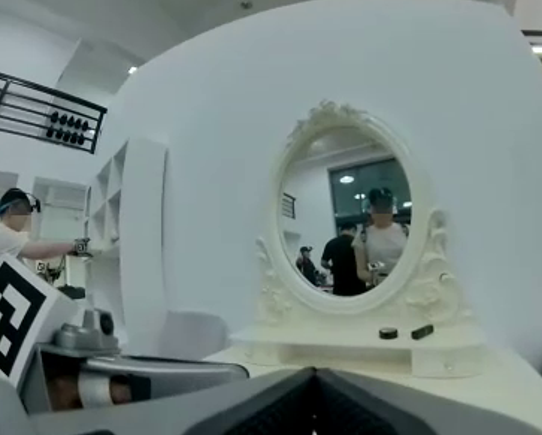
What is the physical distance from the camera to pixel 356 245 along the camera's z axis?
0.661 meters

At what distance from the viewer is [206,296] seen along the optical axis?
1000 millimetres

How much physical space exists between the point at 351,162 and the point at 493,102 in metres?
0.514

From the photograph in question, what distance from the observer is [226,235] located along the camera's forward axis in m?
0.986

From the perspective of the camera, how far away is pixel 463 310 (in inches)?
16.23

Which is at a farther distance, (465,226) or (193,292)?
(193,292)

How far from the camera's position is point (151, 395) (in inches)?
3.90

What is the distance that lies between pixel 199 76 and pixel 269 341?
160.3 centimetres

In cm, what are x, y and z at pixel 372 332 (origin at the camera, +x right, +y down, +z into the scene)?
(26.6, 30.7, 50.8)

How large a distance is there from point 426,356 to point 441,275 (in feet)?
0.715

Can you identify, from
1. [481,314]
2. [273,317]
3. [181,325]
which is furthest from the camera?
[181,325]

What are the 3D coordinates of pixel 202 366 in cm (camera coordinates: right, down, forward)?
(-4.6, 9.0, 12.2)

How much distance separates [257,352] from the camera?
61.5 centimetres

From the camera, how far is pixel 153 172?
134.5cm

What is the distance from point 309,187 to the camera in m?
0.795

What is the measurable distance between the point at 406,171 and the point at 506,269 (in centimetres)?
39.9

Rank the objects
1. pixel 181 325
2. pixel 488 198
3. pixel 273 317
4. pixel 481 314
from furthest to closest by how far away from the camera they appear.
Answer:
pixel 181 325 > pixel 273 317 > pixel 488 198 > pixel 481 314

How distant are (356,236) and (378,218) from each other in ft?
0.296

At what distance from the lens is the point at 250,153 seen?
985mm

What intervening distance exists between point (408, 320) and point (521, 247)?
38.9cm

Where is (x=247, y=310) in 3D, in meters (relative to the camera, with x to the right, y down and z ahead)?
(-0.104, 0.362, 0.854)

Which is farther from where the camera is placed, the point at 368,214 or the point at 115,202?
the point at 115,202
